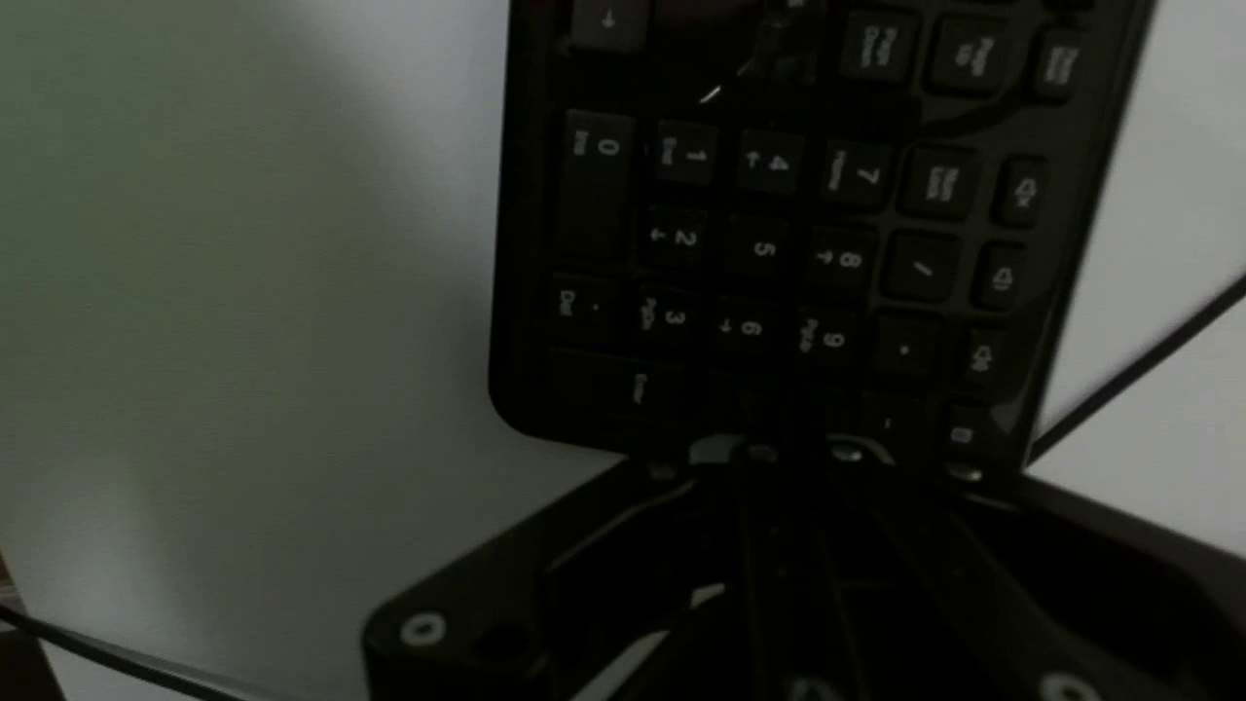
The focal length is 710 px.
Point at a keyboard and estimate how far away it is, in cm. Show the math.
Position in the image: (802, 168)
Endpoints: (500, 205), (1085, 240)
Size in the image = √((1085 - 500)² + (240 - 205)²) = 586 px
True size ≈ 13.5 cm
Distance from the camera = focal length · true size / size in the image = 710 · 13.5 / 586 = 16.4 cm
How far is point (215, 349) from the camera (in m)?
0.20
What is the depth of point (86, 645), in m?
0.22
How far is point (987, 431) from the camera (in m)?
0.17
